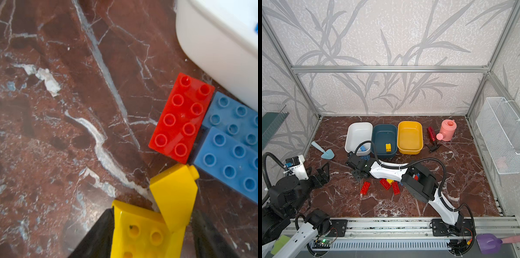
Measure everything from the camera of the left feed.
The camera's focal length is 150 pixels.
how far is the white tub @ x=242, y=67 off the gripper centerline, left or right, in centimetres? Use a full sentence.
Laterally, the white tub @ x=242, y=67 lies away from the gripper tips by 6.4 centimetres right.

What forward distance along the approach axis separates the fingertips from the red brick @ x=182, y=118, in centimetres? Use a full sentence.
Projected onto the approach axis, the distance from the fingertips to the red brick @ x=182, y=118 comes to 4.7 centimetres.

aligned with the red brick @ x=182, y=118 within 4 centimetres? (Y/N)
N

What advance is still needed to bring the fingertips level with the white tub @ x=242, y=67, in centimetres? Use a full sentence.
Only counting the approach direction, the white tub @ x=242, y=67 is forward of the fingertip plane by 4.7 centimetres.

